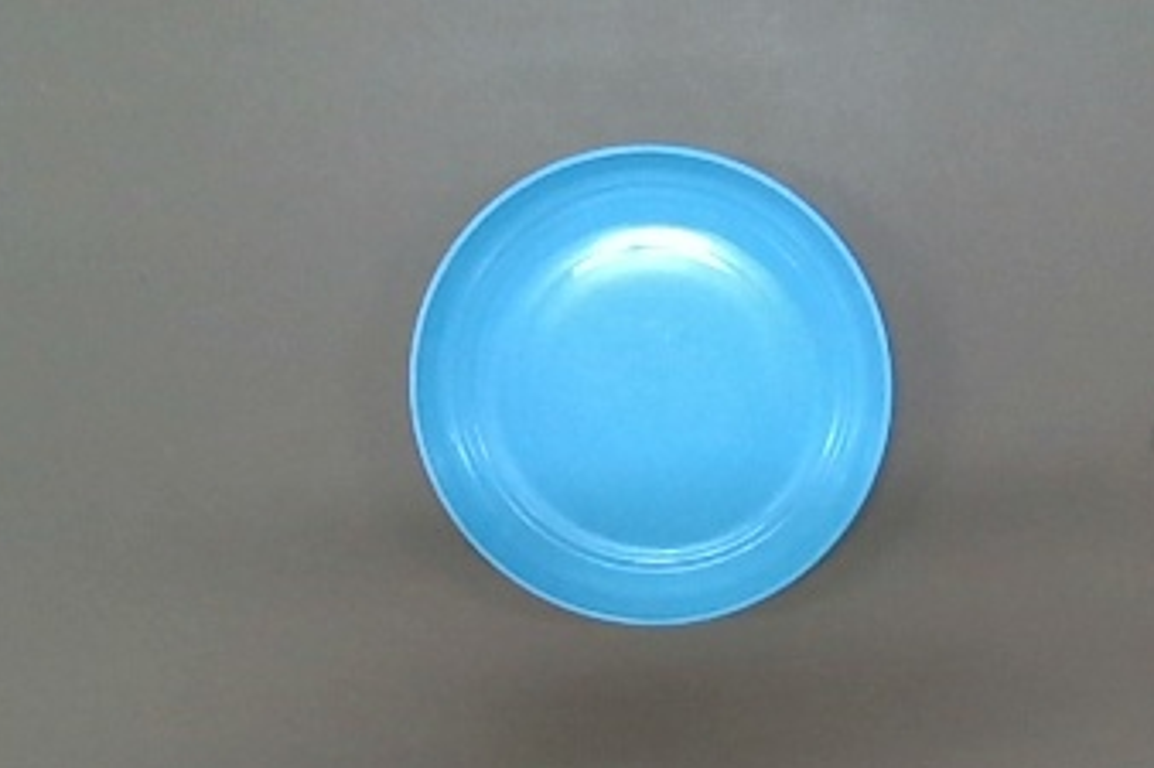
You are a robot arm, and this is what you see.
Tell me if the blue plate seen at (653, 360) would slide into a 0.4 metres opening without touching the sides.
Yep.
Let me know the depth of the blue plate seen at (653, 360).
Roughly 0.558 metres.
